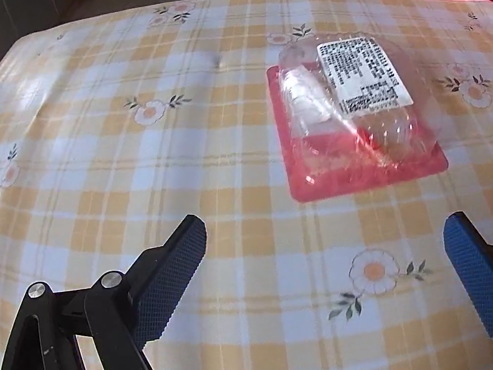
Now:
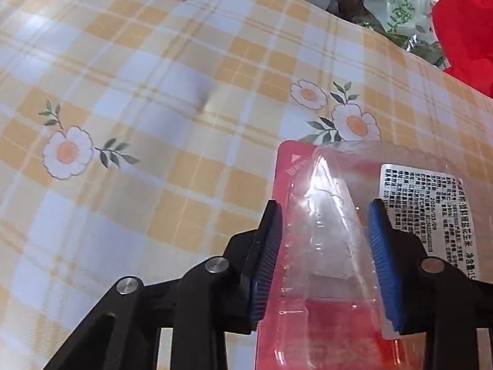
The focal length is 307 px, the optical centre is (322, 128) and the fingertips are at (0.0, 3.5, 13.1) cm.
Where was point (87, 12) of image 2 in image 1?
[126, 52]
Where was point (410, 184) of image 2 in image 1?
[336, 49]
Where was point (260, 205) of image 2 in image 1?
[263, 96]
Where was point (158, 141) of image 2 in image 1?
[200, 87]
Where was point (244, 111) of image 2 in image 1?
[242, 59]
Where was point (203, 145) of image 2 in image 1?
[224, 81]
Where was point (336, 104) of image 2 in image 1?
[297, 38]
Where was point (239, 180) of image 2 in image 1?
[249, 88]
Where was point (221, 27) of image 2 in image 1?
[213, 26]
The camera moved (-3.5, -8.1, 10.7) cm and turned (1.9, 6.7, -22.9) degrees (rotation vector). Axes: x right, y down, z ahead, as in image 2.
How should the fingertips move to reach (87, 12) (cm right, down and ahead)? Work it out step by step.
Same point in image 1: (126, 52)
Lens distortion: too large to triangulate
Estimated depth ≈ 16.1 cm
Right of the camera ≈ -17.1 cm
Down from the camera ≈ -8.4 cm
Offset = (right, down, depth) - fingertips = (-17.1, -8.4, 16.1) - (0.0, 3.5, 13.1) = (-17.1, -11.9, 3.0) cm
Would the fingertips close on that exact spot? no
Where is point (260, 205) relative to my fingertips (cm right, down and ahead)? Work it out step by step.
Same point in image 1: (263, 96)
Lens distortion: small
Corrected for the turn = (263, 96) rotated by (-1.9, -6.7, 22.9) degrees = (242, 77)
Parallax in y = 77 - 205 = -128 px
Pixels from centre = 77 - 128 = -51 px
Depth = (focal length × move down - pixels from centre × move ahead) / parallax = (307 × (-8.1) - (-51) × 10.7) / (-128) = (-2486.7 - (-545.7)) / (-128) = -1941 / (-128) = 15.2 cm
Right of the camera ≈ -3.2 cm
Down from the camera ≈ 3.9 cm
Offset = (right, down, depth) - fingertips = (-3.2, 3.9, 15.2) - (0.0, 3.5, 13.1) = (-3.2, 0.4, 2.1) cm
Would the fingertips close on that exact spot? no
